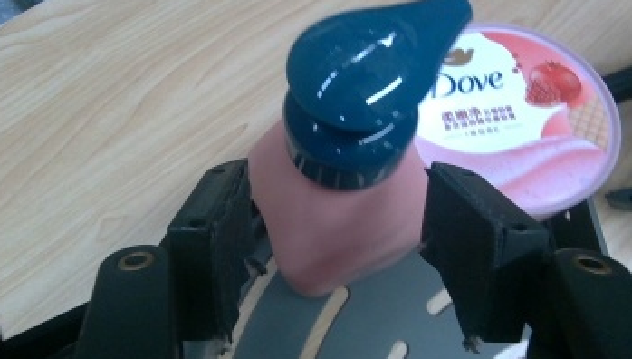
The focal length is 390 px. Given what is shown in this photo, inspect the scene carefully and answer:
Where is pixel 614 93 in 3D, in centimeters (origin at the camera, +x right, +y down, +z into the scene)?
(17.4, -5.0, 23.4)

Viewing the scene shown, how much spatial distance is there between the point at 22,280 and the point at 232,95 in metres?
0.166

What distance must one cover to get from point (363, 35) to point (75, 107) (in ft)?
0.784

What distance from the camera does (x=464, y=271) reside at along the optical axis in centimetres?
8.8

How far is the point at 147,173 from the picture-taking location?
241 millimetres

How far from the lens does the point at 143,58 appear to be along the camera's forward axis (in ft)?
0.902

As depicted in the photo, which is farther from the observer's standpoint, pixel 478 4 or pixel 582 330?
pixel 478 4

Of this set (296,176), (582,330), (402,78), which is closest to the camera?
(582,330)

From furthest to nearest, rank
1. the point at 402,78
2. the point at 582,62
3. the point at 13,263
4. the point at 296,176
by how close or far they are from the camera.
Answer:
the point at 13,263 → the point at 582,62 → the point at 296,176 → the point at 402,78

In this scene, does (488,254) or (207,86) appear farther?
(207,86)

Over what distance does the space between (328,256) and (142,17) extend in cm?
25.1

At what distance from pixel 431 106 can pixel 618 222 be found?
0.147m

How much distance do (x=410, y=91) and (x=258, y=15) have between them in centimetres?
22.5

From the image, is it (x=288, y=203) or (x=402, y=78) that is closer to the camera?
(x=402, y=78)

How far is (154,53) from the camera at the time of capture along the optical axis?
0.276 m

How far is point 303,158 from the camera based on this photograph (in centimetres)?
11.1

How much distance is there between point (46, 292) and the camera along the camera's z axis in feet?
0.701

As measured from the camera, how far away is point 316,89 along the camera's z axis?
9.7cm

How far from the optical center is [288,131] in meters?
0.109

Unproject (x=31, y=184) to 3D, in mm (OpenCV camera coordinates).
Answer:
(-178, 3, 238)

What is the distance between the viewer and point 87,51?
0.910ft

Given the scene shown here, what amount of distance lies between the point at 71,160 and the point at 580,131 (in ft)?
0.918

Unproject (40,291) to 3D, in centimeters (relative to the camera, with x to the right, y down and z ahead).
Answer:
(-15.5, 6.3, 21.4)
